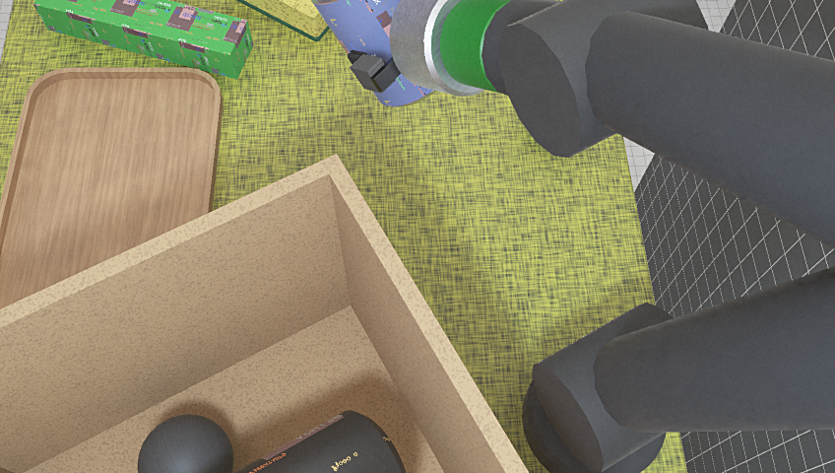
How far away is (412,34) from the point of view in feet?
1.80

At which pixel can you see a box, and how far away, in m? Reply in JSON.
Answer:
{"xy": [156, 31], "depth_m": 0.752}

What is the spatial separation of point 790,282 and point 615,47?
139mm

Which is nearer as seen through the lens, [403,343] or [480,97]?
[403,343]

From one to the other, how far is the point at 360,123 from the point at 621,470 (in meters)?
0.38

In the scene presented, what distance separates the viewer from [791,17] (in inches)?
38.48

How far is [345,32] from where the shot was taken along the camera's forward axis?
609 millimetres

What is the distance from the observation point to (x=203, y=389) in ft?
2.11

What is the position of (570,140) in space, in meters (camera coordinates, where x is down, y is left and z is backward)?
(-0.052, -0.084, -0.446)

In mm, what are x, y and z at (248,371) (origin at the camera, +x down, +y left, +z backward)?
(107, 135, -650)

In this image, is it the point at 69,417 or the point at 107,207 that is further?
the point at 107,207

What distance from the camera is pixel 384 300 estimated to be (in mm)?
506

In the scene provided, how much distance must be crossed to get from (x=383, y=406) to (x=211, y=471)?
14.2 cm

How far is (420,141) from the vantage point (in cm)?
74.9

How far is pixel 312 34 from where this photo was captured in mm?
788

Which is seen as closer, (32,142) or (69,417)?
(69,417)

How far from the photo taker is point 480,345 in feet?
2.18

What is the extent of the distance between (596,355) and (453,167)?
10.61 inches
